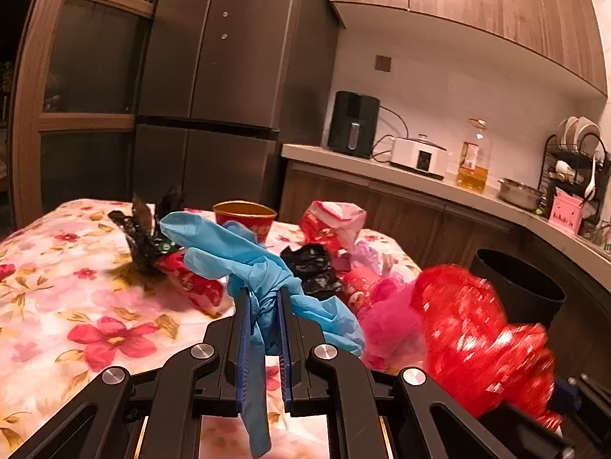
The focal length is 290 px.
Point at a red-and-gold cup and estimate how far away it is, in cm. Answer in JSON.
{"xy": [244, 216], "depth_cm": 36.2}
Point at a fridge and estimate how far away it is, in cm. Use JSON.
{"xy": [230, 81], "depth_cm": 95.2}
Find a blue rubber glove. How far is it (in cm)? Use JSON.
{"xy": [239, 256], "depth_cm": 13.2}
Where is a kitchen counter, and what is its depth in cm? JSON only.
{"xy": [450, 188], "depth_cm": 82.9}
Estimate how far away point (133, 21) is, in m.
1.03
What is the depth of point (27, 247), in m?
0.31
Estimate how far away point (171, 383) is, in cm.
6.3
